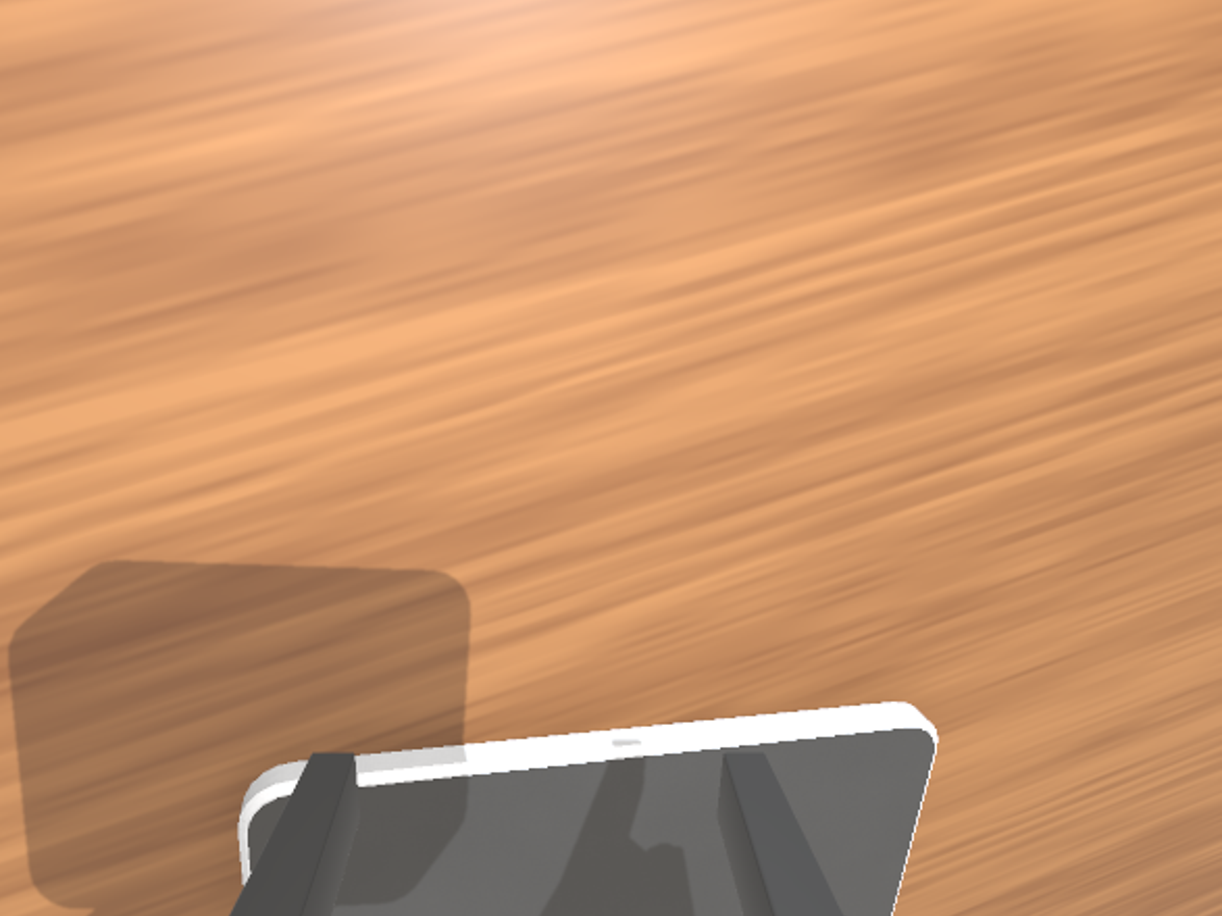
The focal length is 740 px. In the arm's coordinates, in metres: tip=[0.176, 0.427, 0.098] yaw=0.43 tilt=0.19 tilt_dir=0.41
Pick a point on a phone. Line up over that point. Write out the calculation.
Phone: pixel (615, 821)
Where the gripper would land: (499, 619)
Gap right in the image: about 0.024 m
Gap up in the image: about -0.050 m
Image right, in the arm's axes = (cos(yaw), sin(yaw)) = (cos(0.43), sin(0.43)) = (0.909, 0.417)
Image up, in the arm's axes = (-sin(yaw), cos(yaw)) = (-0.417, 0.909)
Move = gap right * image right + gap up * image up = 0.024 * (0.909, 0.417) + (-0.050) * (-0.417, 0.909) = (0.043, -0.035) m
Goal = tip + move = (0.176, 0.427) + (0.043, -0.035) = (0.219, 0.392) m
Distance to move = sqrt(0.043^2 + (-0.035)^2) = 0.055 m
Lined up before moving (within 0.02 m)? 0.055 >= 0.02, so no
